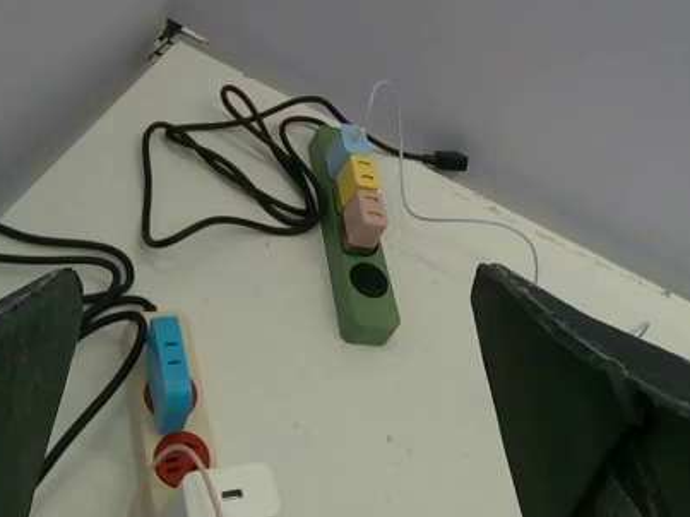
With respect to the red plug at [182, 452], does a leftward slide of the gripper in the camera image move it toward it or away from it? -> toward it
In the picture, is moving to the white charger at [228, 500] from the centre a move towards or away from the left edge? -> towards
If the wrist camera rolled 180 degrees about its lens axis, on which side of the red plug at [182, 452] would the pink block at [365, 213] appear, right or left? -> left
If a tool sits on the right side of the blue plug at [168, 370] in the camera's view and pushes it sideways, will the blue plug at [168, 370] move away from the gripper? -> yes
After turning the image a quarter turn counterclockwise, would the blue plug at [168, 370] sit below or above the pink block at [365, 213]? -> below
